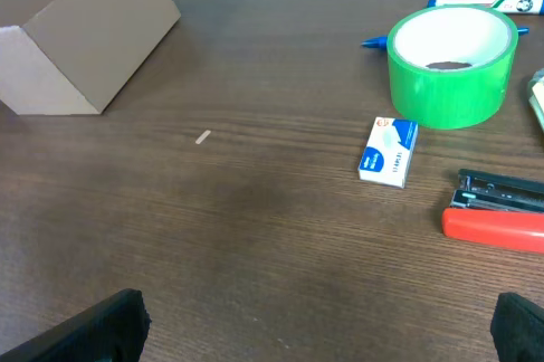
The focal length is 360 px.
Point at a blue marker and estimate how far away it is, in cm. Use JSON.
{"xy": [538, 3], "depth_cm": 32.5}
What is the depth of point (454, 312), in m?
0.20
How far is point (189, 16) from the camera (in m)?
0.50
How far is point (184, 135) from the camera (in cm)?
33.7
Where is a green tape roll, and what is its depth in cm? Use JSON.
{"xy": [449, 98], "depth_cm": 25.2}
